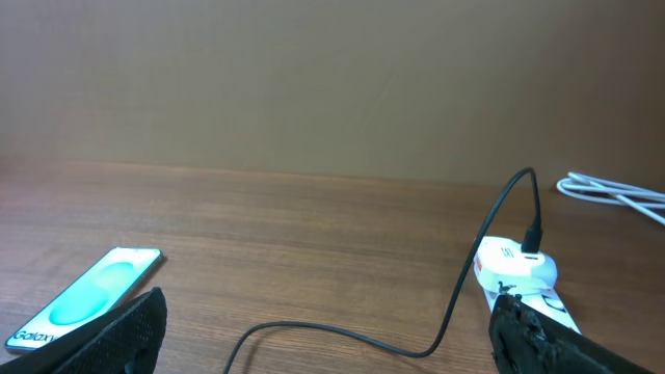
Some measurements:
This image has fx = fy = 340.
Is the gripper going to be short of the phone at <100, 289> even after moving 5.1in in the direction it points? Yep.
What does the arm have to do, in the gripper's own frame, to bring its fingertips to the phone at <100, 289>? Left: 9.6in; down: 6.9in; forward: 8.0in.
